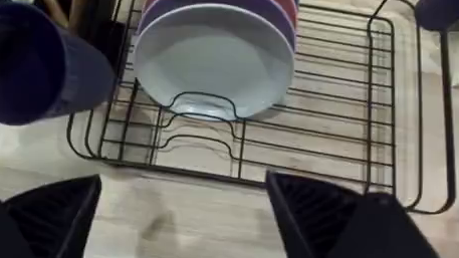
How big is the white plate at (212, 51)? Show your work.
Real span ≈ 16.9 cm
Edges: (135, 61), (292, 61)
Apparent span = 292 - 135 = 157 px
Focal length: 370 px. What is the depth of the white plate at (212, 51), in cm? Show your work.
Distance from the camera = focal length × real span / apparent span = 370 × 16.9 / 157 = 39.8 cm
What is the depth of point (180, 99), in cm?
46.1
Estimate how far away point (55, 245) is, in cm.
13.3
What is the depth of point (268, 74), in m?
0.417
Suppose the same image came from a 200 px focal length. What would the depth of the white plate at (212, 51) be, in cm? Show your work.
Distance from the camera = focal length × real span / apparent span = 200 × 16.9 / 157 = 21.5 cm
